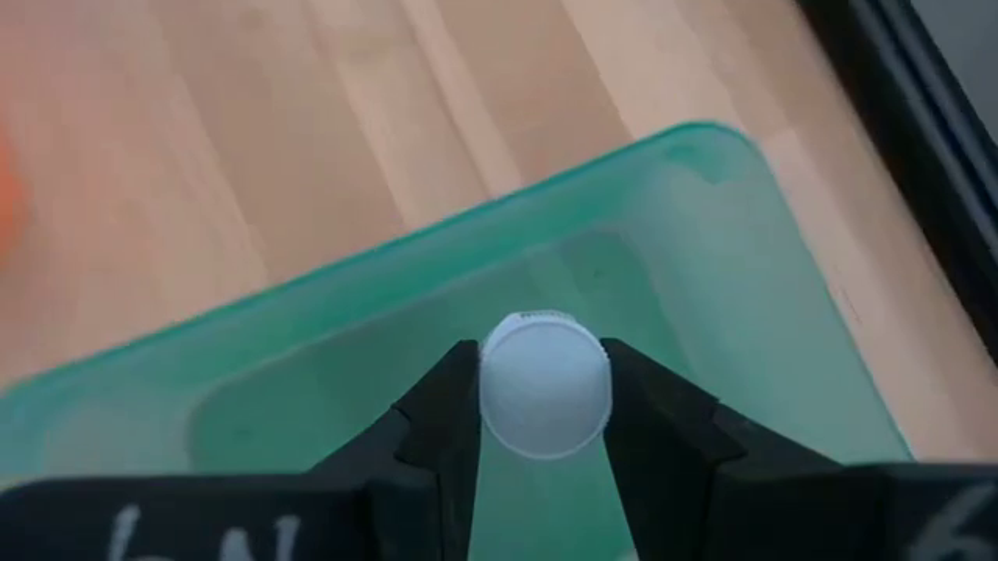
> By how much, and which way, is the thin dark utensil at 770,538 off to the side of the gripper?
I don't see any thin dark utensil in this image.
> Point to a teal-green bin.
733,267
